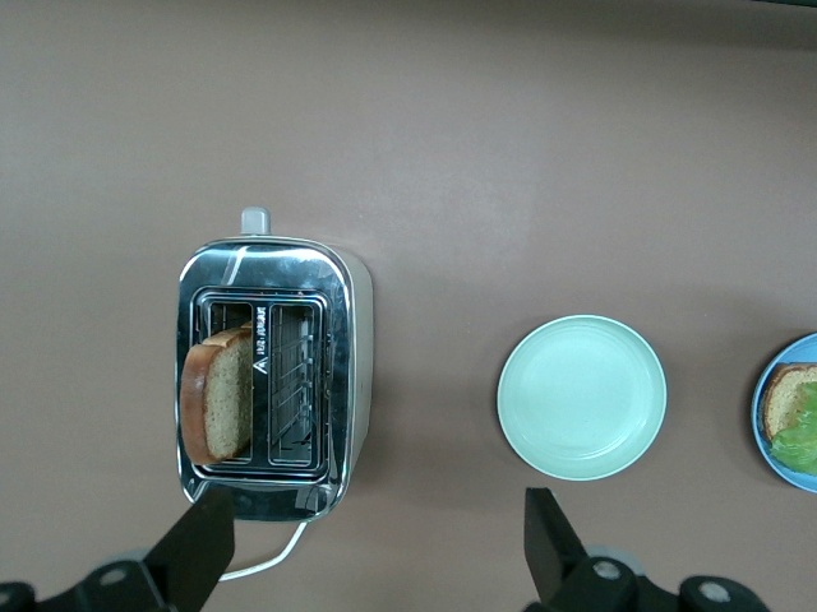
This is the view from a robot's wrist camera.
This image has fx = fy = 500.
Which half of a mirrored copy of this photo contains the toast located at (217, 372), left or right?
right
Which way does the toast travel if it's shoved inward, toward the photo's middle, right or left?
right
